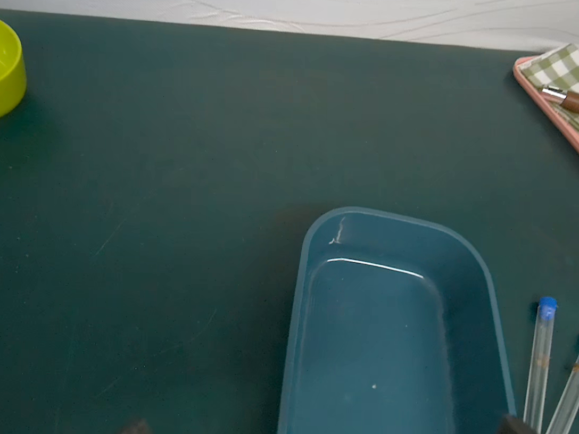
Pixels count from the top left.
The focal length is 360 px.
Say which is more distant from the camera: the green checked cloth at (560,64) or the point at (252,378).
green checked cloth at (560,64)

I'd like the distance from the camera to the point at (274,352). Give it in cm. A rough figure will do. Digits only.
29

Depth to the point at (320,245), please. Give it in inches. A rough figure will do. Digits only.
13

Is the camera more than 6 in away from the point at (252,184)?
Yes.

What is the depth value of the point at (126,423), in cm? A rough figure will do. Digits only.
26

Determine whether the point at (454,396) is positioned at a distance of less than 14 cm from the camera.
No.

